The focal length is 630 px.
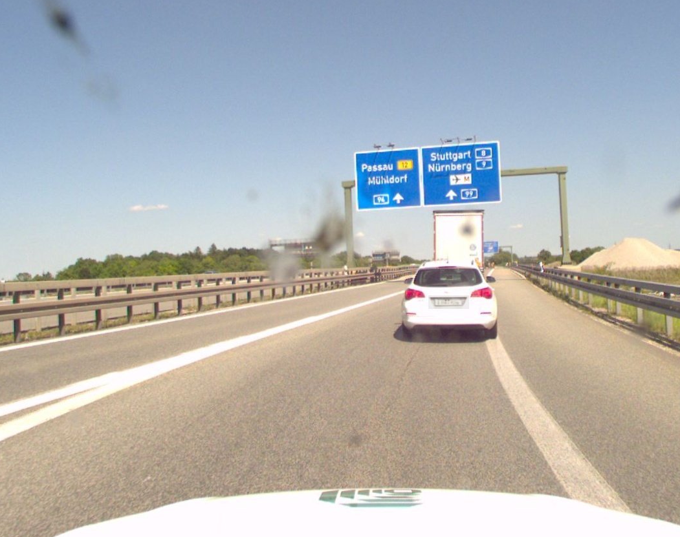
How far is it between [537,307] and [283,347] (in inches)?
425

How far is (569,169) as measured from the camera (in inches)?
1601

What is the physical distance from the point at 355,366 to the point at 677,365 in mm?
4516

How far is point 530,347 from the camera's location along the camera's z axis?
10.5m

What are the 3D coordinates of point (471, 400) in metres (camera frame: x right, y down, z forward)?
(1.43, 1.39, 6.70)

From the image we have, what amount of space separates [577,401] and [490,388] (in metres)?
1.03

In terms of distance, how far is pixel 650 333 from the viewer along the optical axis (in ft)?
40.5

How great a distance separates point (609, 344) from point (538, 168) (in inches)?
1276

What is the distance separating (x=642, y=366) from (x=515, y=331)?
4190 mm

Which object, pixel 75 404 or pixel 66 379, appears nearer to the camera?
pixel 75 404

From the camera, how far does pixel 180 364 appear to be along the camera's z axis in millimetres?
9280

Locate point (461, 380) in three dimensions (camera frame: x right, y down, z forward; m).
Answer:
(1.52, 1.36, 7.69)

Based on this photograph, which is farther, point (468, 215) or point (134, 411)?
point (468, 215)

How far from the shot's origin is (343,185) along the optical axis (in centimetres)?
4422

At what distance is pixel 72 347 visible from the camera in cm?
1163

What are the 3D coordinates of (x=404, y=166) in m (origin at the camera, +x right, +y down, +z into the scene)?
(4.59, -7.02, 43.02)

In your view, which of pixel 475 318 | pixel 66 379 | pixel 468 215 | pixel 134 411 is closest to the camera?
pixel 134 411

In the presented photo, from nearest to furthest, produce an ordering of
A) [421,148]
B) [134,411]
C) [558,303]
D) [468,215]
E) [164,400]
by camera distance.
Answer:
1. [134,411]
2. [164,400]
3. [558,303]
4. [468,215]
5. [421,148]

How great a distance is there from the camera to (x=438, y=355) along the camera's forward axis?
390 inches

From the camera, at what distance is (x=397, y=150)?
1696 inches

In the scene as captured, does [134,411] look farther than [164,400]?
No

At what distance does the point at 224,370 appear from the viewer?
8662mm

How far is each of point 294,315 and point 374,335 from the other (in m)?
5.53
